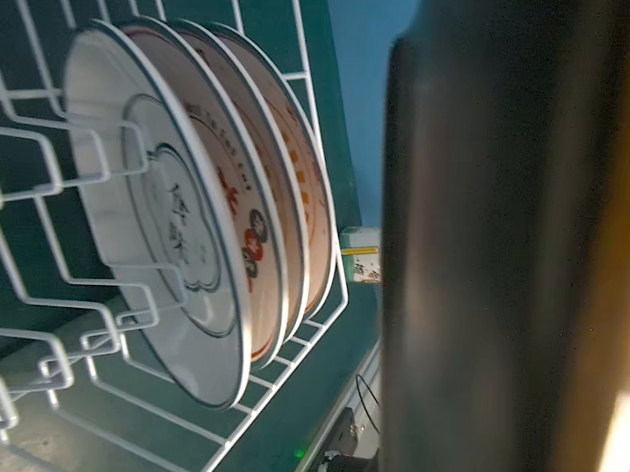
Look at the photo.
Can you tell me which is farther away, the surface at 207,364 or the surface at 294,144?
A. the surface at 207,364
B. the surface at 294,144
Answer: A. the surface at 207,364
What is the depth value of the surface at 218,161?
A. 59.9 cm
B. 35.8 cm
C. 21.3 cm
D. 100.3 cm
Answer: C. 21.3 cm
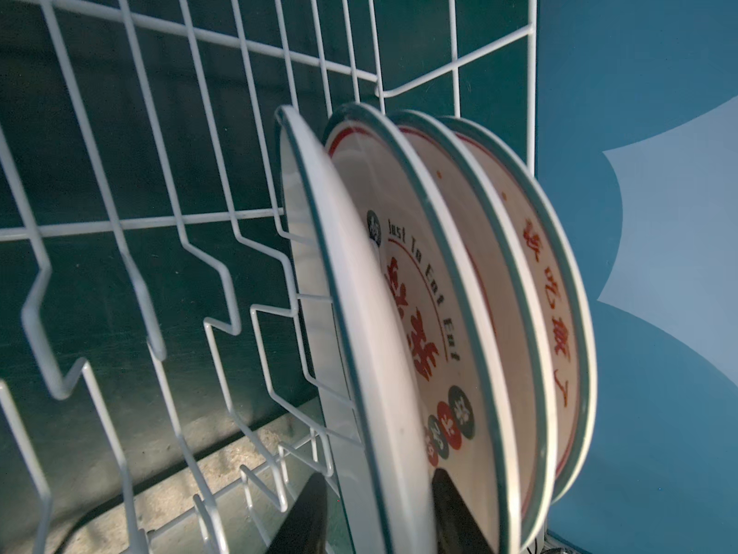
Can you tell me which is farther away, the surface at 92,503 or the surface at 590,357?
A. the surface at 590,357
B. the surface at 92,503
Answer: B. the surface at 92,503
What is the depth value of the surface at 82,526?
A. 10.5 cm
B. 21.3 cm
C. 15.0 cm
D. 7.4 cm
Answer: C. 15.0 cm
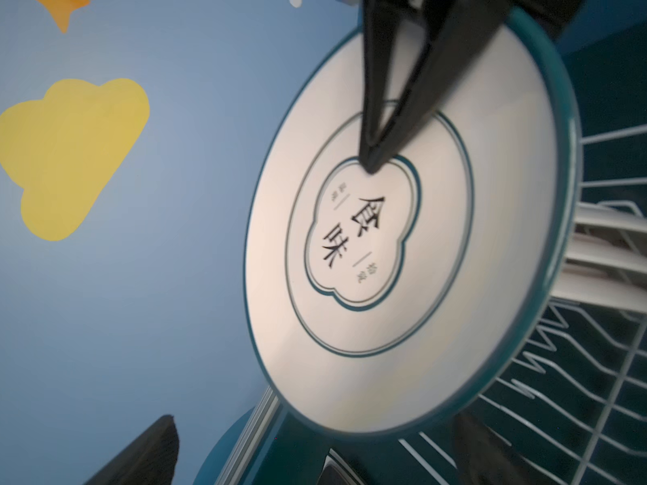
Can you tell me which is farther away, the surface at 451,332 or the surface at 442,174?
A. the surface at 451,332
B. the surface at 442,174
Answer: B. the surface at 442,174
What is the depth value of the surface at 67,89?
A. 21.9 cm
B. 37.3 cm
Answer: B. 37.3 cm
